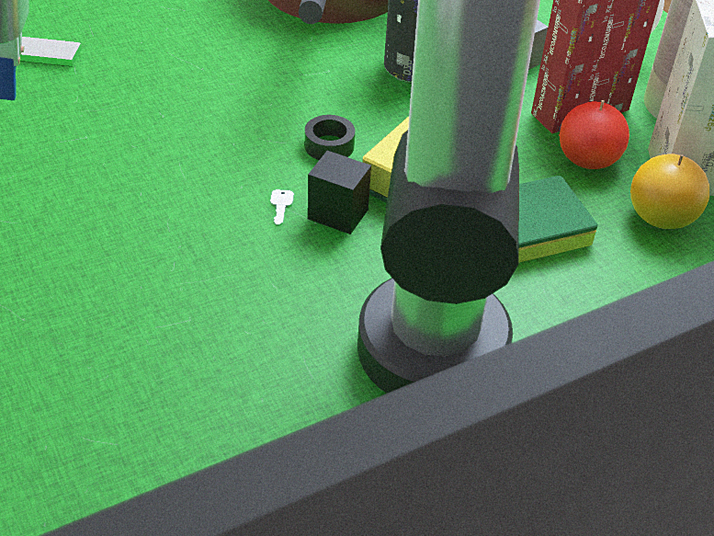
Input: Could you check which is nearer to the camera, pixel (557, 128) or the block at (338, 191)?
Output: The nearer one is the block at (338, 191).
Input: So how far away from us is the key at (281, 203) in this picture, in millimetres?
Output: Approximately 929 mm.
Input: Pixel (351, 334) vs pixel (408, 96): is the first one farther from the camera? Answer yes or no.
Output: No.
